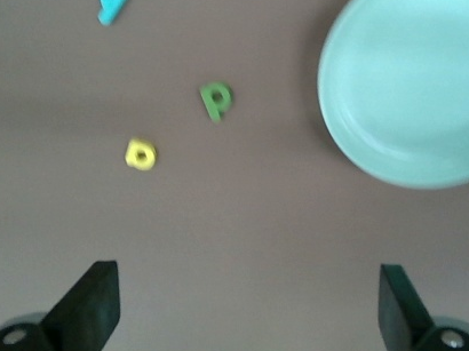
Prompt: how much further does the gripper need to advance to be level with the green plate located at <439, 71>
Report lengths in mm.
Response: 227 millimeters

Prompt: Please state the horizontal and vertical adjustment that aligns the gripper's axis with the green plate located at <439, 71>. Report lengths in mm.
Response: Right: 150 millimeters, up: 70 millimeters

